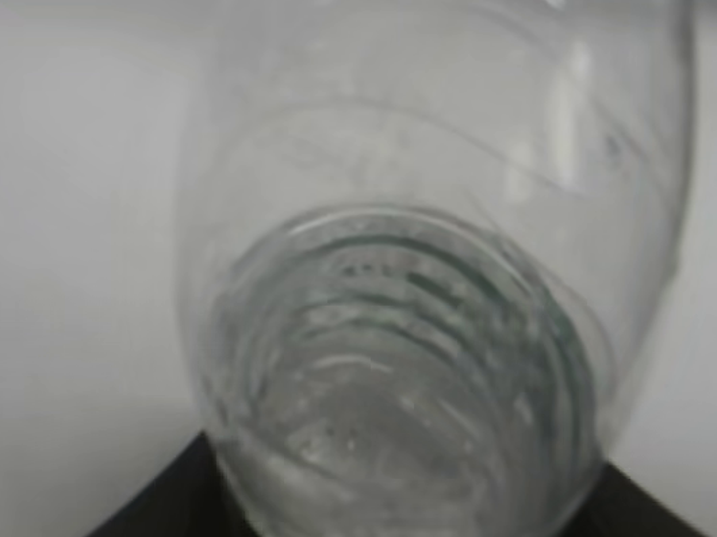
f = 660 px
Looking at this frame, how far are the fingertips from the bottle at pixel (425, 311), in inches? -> Estimated at 3.2 inches.
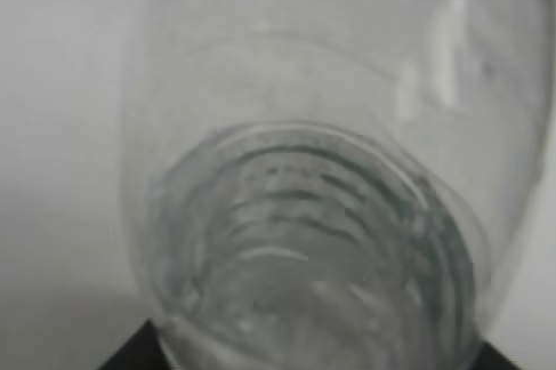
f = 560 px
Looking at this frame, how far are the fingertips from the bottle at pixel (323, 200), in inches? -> Estimated at 3.4 inches.
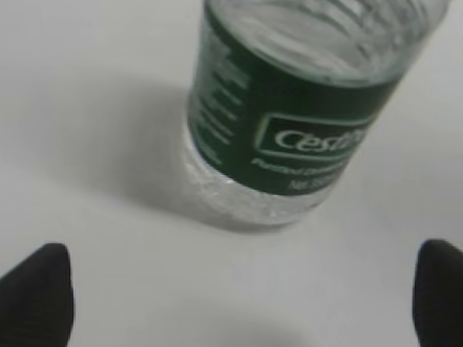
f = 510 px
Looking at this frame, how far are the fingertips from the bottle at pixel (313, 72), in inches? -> Estimated at 2.0 inches.
